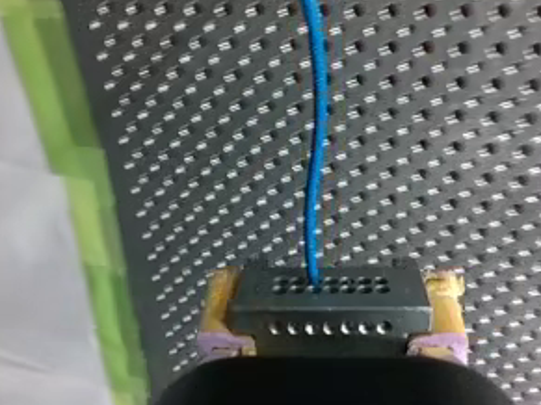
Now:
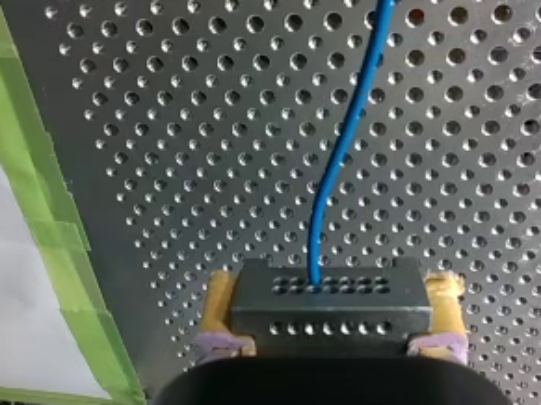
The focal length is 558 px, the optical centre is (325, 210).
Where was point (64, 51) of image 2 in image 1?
[155, 277]
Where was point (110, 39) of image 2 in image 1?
[187, 276]
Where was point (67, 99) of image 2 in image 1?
[151, 304]
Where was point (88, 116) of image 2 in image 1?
[163, 315]
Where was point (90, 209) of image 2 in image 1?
[151, 372]
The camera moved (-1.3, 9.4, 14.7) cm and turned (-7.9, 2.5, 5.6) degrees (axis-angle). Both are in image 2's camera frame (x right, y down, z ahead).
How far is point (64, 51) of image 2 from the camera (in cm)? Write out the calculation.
Same point in image 1: (155, 277)
Lens distortion: small
Without the rotation = (155, 277) rotated by (7.9, -2.5, -5.6) degrees = (133, 218)
Parallax in y = 218 − 51 = 167 px
Pixels from centre = 218 − 210 = 8 px
Depth = (focal length × move down − pixels from centre × move ahead) / parallax = (558 × 9.4 − 8 × 14.7) / 167 = (5245.2 − 117.6) / 167 = 5127.6 / 167 = 30.7 cm
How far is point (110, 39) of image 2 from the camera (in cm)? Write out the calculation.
Same point in image 1: (187, 276)
Lens distortion: small
Without the rotation = (187, 276) rotated by (7.9, -2.5, -5.6) degrees = (166, 214)
Parallax in y = 214 − 39 = 175 px
Pixels from centre = 214 − 210 = 4 px
Depth = (focal length × move down − pixels from centre × move ahead) / parallax = (558 × 9.4 − 4 × 14.7) / 175 = (5245.2 − 58.8) / 175 = 5186.4 / 175 = 29.6 cm
